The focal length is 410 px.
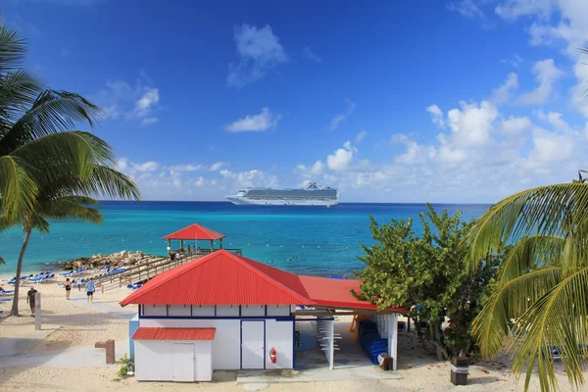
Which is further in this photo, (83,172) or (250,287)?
(250,287)

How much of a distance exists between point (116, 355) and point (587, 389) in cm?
1394

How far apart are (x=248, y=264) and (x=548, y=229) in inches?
376

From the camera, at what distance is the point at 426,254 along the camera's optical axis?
12.6 m

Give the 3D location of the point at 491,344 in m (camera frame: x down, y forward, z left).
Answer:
(2.47, 6.81, -3.29)

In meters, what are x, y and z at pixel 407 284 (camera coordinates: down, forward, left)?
(2.64, 12.18, -3.37)

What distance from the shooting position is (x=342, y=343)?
1537 centimetres

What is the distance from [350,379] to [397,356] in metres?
2.98

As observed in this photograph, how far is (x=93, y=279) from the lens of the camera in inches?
939

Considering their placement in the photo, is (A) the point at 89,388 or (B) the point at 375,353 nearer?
(A) the point at 89,388

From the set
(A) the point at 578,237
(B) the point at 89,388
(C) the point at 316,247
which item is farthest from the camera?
(C) the point at 316,247

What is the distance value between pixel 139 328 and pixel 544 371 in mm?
10525

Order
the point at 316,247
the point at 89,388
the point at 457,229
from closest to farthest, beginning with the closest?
the point at 89,388 → the point at 457,229 → the point at 316,247

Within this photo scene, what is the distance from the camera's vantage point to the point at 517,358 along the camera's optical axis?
4688 mm

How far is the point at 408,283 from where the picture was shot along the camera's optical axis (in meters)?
12.2

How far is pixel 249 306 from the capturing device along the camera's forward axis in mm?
12273

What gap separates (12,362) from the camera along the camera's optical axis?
12633 millimetres

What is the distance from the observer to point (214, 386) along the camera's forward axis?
11203 millimetres

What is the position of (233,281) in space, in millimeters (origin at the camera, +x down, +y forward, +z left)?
(2647, 12617, 1860)

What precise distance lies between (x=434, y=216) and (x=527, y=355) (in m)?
9.04

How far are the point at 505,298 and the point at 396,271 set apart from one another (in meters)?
6.62

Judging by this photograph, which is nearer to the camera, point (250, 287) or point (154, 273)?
point (250, 287)

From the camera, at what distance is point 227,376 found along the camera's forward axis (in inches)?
466
